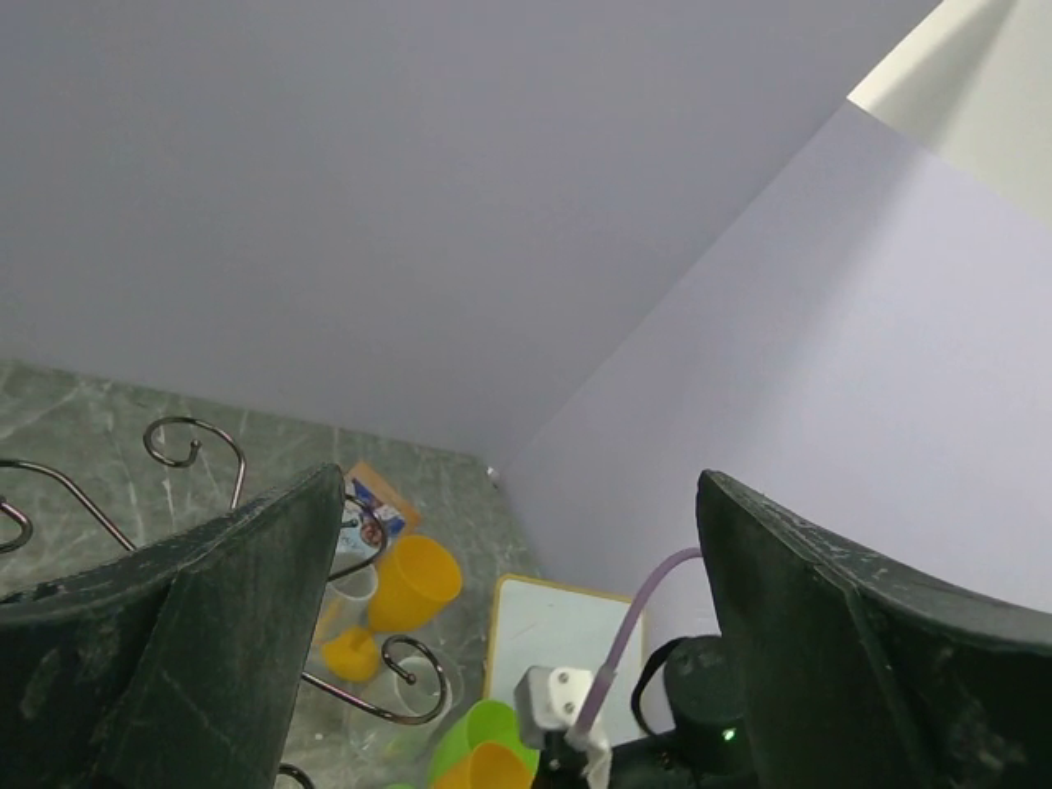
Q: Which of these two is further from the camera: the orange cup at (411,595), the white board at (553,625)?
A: The white board
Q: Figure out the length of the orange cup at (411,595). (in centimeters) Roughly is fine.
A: 11 centimetres
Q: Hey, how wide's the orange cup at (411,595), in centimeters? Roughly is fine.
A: 8 centimetres
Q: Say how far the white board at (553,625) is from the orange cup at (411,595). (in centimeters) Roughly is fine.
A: 26 centimetres
